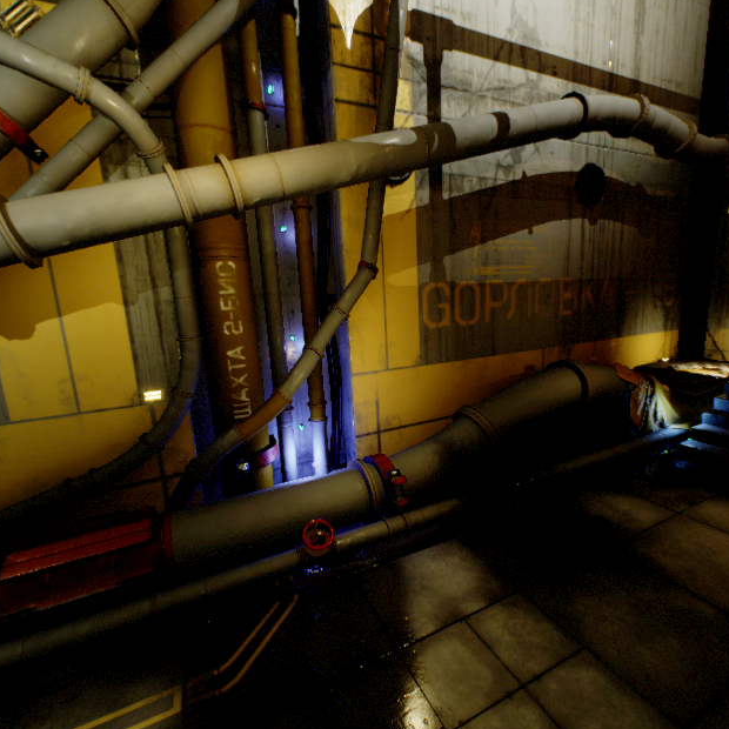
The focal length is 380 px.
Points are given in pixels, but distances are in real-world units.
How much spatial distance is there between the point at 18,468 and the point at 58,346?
5.02 feet

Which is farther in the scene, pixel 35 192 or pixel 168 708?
pixel 35 192

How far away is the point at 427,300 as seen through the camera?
258 inches

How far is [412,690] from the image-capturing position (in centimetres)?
304

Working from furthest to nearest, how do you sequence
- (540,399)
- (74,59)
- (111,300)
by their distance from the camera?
(540,399)
(111,300)
(74,59)

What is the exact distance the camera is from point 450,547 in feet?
15.6

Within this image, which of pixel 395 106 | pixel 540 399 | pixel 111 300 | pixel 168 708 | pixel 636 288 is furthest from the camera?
pixel 636 288

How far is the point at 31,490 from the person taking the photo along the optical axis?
15.0 feet

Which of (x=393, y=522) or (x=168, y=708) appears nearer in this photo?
(x=168, y=708)

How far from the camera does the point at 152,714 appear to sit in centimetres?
299

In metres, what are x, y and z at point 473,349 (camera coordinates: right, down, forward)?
(2.07, -0.27, 7.11)

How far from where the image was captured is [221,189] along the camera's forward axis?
12.9 feet

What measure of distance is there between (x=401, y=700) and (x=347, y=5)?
812 cm

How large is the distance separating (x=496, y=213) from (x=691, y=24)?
7094 mm

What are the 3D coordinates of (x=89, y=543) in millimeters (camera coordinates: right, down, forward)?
(-2874, 1882, 3948)

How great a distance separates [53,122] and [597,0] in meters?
9.49

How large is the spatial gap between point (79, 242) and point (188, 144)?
76.3 inches

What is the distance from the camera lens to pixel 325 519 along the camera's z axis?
15.8 ft

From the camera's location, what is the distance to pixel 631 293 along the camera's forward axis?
8.86 metres

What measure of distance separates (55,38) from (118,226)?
1.83m

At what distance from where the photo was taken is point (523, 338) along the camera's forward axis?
7.61m

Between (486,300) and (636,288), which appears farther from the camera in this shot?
(636,288)

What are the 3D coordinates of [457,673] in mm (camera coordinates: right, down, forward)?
(798, 2628, 3159)
